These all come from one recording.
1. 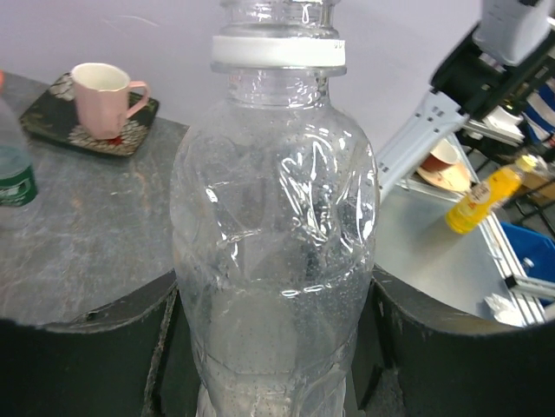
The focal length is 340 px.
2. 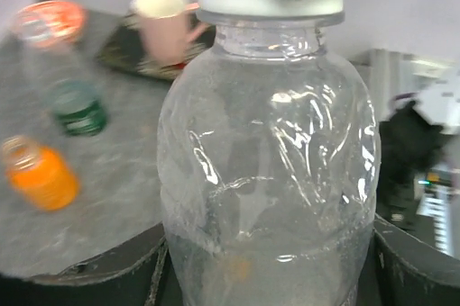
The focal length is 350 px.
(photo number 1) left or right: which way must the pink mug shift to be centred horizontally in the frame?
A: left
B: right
B
